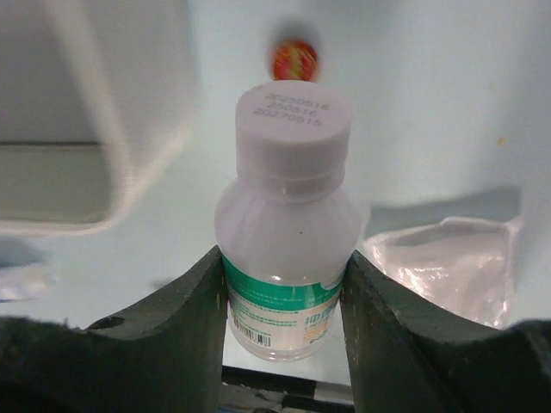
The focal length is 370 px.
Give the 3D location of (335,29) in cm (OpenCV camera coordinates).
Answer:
(3.0, -8.8, 18.4)

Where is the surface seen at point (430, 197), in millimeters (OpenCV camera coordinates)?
(97, -6, 228)

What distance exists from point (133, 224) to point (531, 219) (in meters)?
0.278

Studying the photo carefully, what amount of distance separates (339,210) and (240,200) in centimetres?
2.8

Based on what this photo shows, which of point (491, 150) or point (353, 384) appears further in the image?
point (491, 150)

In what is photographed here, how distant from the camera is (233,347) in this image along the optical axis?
368 millimetres

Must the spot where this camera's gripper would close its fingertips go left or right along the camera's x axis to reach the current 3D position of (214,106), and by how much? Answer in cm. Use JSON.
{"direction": "left", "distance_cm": 4.0}

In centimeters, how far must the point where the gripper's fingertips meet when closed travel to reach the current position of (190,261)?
17.4

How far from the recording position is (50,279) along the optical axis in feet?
1.145

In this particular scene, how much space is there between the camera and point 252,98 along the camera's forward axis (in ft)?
0.317

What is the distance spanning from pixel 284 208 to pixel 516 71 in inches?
6.21

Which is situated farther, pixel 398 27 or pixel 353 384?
pixel 398 27

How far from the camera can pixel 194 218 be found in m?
0.277

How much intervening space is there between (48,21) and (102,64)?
3.3 centimetres

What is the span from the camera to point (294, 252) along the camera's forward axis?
10.1 cm

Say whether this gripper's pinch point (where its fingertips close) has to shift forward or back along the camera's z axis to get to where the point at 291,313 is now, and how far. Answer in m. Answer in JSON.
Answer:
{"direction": "back", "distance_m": 0.034}

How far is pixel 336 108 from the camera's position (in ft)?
0.308

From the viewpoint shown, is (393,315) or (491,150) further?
(491,150)

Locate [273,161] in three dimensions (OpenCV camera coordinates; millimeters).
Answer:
(0, -11, 88)

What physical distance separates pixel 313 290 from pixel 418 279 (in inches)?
6.82

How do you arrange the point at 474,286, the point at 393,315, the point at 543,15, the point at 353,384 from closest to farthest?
1. the point at 393,315
2. the point at 353,384
3. the point at 543,15
4. the point at 474,286

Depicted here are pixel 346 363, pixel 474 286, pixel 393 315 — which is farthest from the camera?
pixel 346 363

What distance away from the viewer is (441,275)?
25.3 cm

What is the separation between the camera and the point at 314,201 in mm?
97

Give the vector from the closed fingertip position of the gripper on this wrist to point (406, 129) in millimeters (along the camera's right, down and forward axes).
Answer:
(70, -61, 57)

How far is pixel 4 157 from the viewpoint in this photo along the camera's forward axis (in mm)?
248

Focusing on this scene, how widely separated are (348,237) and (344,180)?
0.129 meters
